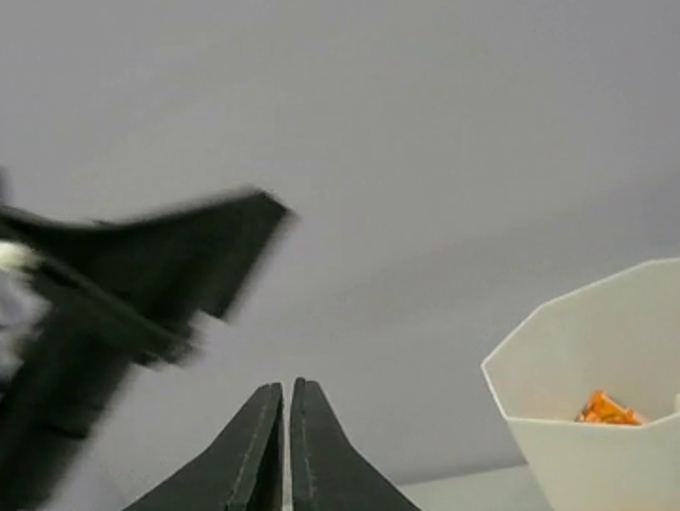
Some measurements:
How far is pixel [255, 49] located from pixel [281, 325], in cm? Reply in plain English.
Straight-line distance, pixel [255, 49] to pixel [281, 325]: 33.4 centimeters.

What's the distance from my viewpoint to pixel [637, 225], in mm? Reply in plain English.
From where the picture was taken, pixel [637, 225] is about 755 millimeters away.

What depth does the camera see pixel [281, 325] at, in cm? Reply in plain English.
Pixel [281, 325] lies at roughly 94.2 centimeters from the camera.

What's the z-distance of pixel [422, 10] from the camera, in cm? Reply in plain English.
The camera is separated from pixel [422, 10] by 75.1 centimeters.

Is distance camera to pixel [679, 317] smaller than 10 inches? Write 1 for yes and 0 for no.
0

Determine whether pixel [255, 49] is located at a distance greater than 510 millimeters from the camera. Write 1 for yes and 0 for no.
1

